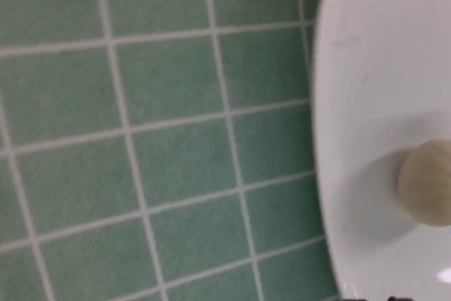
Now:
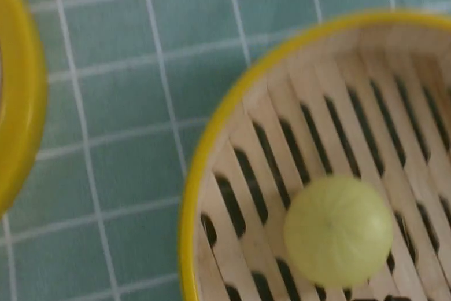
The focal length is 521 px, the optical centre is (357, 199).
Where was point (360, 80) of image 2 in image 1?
out of view
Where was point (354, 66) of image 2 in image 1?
out of view
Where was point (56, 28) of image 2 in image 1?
out of view
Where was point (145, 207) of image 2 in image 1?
out of view
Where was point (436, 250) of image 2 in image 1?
out of view
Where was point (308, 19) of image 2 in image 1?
out of view
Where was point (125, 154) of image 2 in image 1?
out of view
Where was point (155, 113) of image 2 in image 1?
out of view
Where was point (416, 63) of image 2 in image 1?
out of view
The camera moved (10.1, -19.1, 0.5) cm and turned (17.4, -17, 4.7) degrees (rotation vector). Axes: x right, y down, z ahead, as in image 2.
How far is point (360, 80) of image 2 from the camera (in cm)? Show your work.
In image 1: out of view, so can't triangulate
Estimated depth ~ 29.0 cm
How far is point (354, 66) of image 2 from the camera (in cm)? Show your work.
In image 1: out of view, so can't triangulate
Estimated depth ~ 29.0 cm
